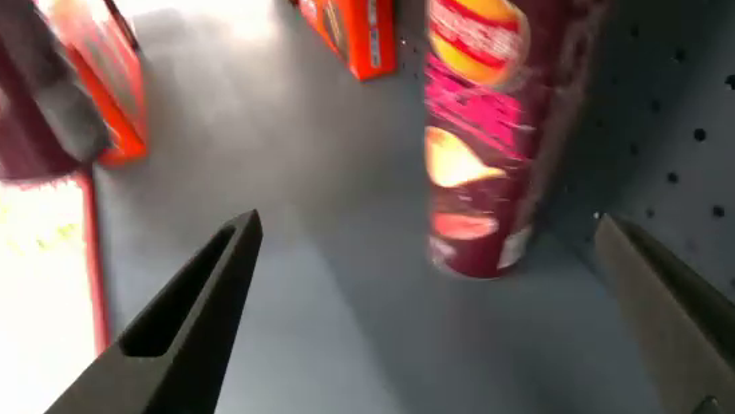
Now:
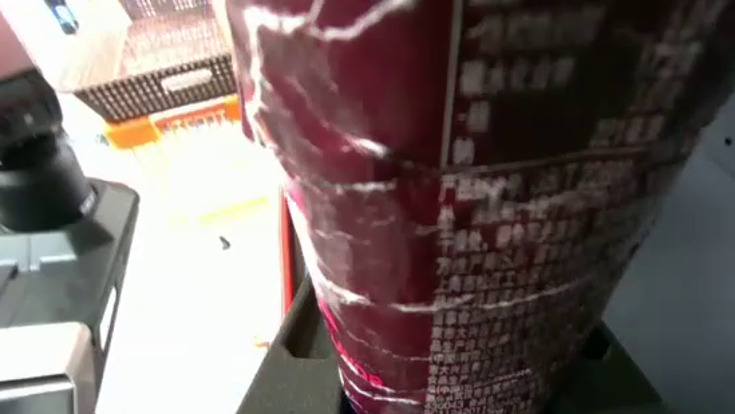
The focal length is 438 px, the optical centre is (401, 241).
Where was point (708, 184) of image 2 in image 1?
hidden
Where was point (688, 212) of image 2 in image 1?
hidden
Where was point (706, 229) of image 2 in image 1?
hidden
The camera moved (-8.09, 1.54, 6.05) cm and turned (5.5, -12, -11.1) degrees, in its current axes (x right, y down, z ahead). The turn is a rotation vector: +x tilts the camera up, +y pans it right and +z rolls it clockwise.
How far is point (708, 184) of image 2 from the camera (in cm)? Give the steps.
In image 1: hidden, so can't triangulate
Depth by eye ≈ 31.9 cm
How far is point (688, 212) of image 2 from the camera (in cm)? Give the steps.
In image 1: hidden, so can't triangulate
Depth by eye ≈ 30.7 cm
